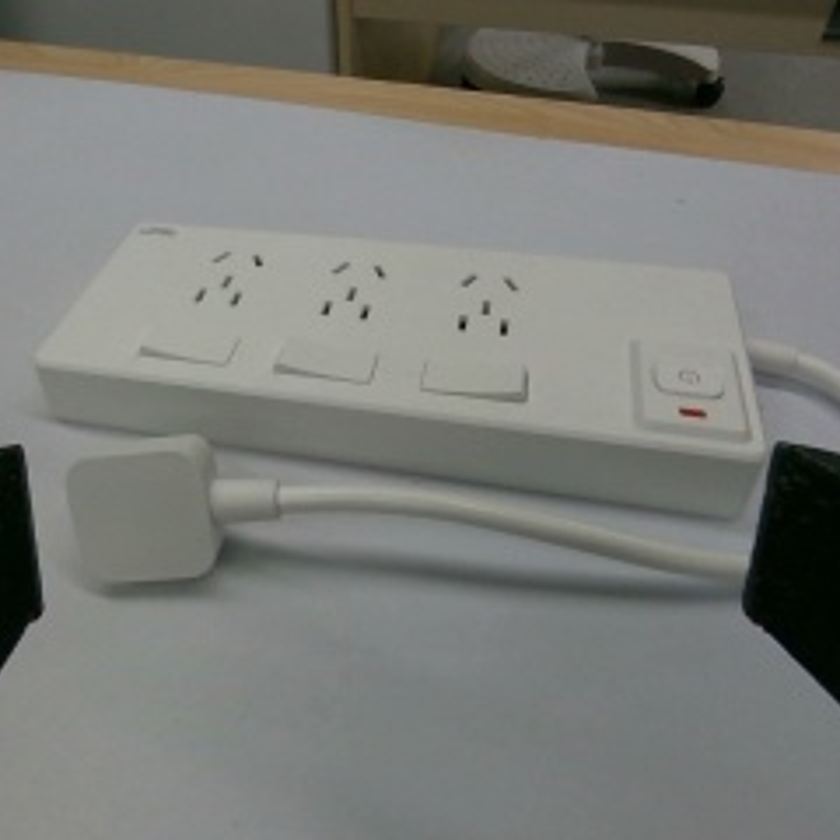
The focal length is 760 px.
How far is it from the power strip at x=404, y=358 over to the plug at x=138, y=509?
0.089 m

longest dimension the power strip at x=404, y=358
0.209 m

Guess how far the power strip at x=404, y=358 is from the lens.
0.227 m

